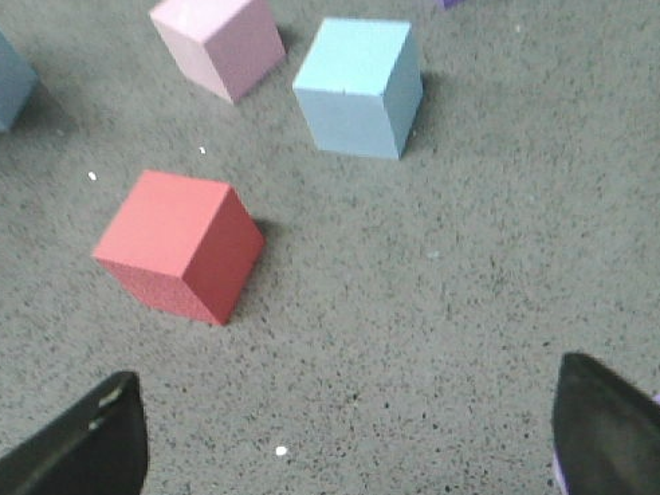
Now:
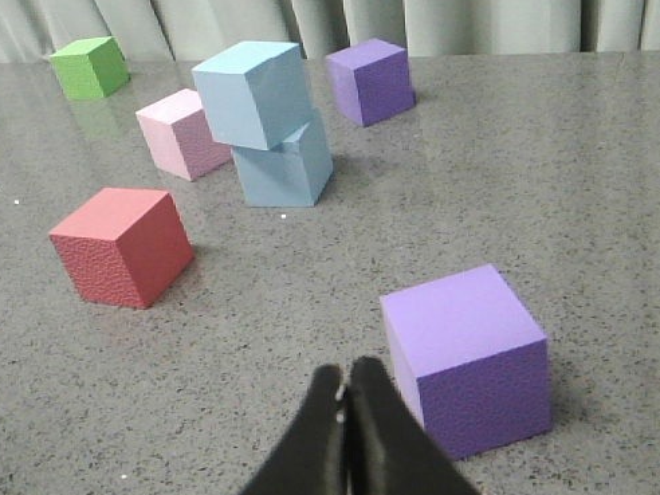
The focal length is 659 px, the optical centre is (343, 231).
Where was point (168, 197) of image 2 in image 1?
[230, 193]
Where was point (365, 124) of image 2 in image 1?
[446, 4]
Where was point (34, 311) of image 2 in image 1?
[90, 321]
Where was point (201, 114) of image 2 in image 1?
[239, 19]
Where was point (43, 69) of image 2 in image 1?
out of view
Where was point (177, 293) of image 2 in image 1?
[256, 301]
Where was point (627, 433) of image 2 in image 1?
out of view
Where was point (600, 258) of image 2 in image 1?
out of view
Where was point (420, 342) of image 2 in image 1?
out of view
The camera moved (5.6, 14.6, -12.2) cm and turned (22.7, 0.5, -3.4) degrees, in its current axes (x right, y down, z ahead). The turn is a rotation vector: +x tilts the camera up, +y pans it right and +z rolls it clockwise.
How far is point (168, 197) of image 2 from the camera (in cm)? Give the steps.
Same point in image 1: (230, 193)
Lens distortion: small
With the camera's turn undone = (230, 193) rotated by (-22.7, -0.5, 3.4) degrees = (212, 456)
Parallax in y = 456 - 197 = 259 px
Pixels from centre = 456 - 231 = 225 px
Depth = (focal length · move down - pixels from centre · move ahead) / parallax = (659 · 14.6 - 225 · (-12.2)) / 259 = (9621.4 - (-2745)) / 259 = 12366.4 / 259 = 47.7 cm
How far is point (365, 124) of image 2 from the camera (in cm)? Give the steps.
Same point in image 1: (446, 4)
Lens distortion: small
With the camera's turn undone = (446, 4) rotated by (-22.7, -0.5, 3.4) degrees = (440, 279)
Parallax in y = 279 - 124 = 155 px
Pixels from centre = 279 - 231 = 48 px
Depth = (focal length · move down - pixels from centre · move ahead) / parallax = (659 · 14.6 - 48 · (-12.2)) / 155 = (9621.4 - (-585.6)) / 155 = 10207 / 155 = 65.9 cm
